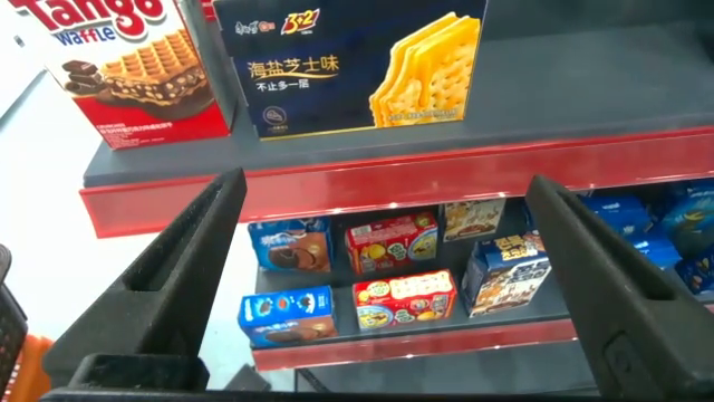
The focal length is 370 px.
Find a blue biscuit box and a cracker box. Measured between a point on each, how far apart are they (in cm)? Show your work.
Blue biscuit box: at (283, 317), depth: about 49.4 cm
Cracker box: at (407, 299), depth: about 52.3 cm
Gap in the image plane: about 17.1 cm
Depth gap = 52.3 - 49.4 = 2.9 cm
Distance = sqrt(gap in the image plane^2 + depth gap^2) = sqrt(17.1^2 + 2.9^2) = 17.3 cm
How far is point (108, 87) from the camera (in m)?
0.237
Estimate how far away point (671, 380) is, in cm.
6.6
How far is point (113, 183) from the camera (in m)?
0.262
